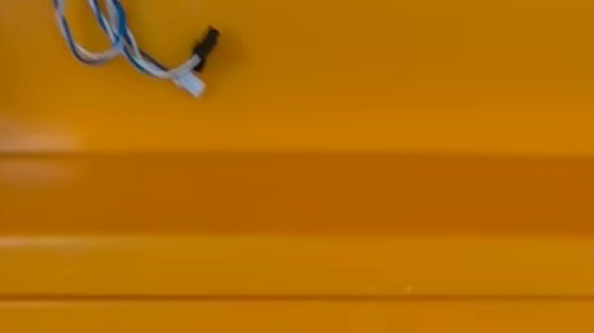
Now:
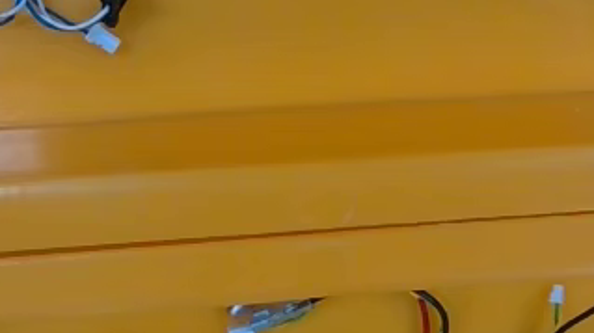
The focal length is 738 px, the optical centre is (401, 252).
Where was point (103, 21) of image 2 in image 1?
[192, 69]
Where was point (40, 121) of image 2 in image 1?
[125, 152]
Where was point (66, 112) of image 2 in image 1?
[150, 146]
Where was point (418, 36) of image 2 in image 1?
[482, 98]
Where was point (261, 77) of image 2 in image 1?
[333, 126]
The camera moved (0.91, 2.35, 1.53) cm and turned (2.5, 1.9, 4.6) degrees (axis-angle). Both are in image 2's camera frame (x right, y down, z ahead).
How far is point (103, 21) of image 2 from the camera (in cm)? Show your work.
Match in image 1: (192, 69)
Lens distortion: small
Without the rotation = (192, 69) rotated by (-2.5, -1.9, -4.6) degrees = (155, 119)
Shift in y = 119 - 21 = 98 px
Pixels from centre = 119 - 252 = -133 px
Depth = (focal length * move down - pixels from centre * move ahead) / shift = (738 * 2.35 - (-133) * 1.53) / 98 = (1734.3 - (-203.49)) / 98 = 1937.79 / 98 = 19.8 cm
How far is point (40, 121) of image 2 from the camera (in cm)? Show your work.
Match in image 1: (125, 152)
Lens distortion: small
Without the rotation = (125, 152) rotated by (-2.5, -1.9, -4.6) degrees = (92, 207)
Shift in y = 207 - 121 = 86 px
Pixels from centre = 207 - 252 = -45 px
Depth = (focal length * move down - pixels from centre * move ahead) / shift = (738 * 2.35 - (-45) * 1.53) / 86 = (1734.3 - (-68.85)) / 86 = 1803.15 / 86 = 21.0 cm
